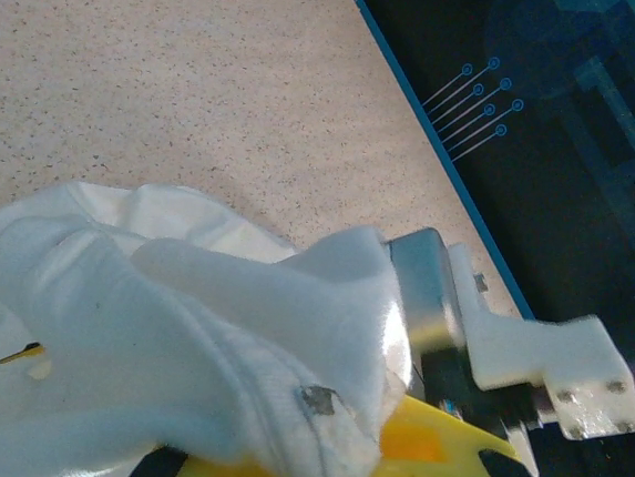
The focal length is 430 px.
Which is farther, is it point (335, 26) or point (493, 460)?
point (335, 26)

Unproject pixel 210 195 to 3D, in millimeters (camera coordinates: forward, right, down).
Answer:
(424, -105, -42)

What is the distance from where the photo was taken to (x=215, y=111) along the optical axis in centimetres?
47.1

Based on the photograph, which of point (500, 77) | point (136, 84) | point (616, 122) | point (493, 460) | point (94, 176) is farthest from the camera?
point (500, 77)

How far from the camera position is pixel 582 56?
55.8cm

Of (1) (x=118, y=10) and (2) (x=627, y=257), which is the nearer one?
(1) (x=118, y=10)

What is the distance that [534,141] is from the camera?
0.627 meters

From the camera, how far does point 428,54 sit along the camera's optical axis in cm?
70.9

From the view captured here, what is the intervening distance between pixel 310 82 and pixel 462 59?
10.37 inches

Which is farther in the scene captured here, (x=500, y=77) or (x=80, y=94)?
(x=500, y=77)

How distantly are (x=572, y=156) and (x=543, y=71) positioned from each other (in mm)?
127

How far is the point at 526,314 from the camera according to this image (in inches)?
26.64

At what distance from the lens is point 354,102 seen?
62.1 cm

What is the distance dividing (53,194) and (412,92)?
58.0 centimetres

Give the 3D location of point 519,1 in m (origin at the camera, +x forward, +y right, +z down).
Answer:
(0.594, 0.283, -0.332)

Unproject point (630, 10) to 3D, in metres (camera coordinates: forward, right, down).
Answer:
(0.512, 0.379, -0.276)

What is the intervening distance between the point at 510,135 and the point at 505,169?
0.051m

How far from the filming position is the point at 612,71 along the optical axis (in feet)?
1.769

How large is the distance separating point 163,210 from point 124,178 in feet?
0.183

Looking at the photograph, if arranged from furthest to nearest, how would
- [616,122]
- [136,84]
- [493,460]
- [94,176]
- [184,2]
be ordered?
[616,122] > [184,2] > [136,84] > [94,176] > [493,460]

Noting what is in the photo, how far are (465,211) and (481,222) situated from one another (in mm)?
42

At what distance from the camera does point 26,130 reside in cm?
35.3

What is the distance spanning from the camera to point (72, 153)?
367mm
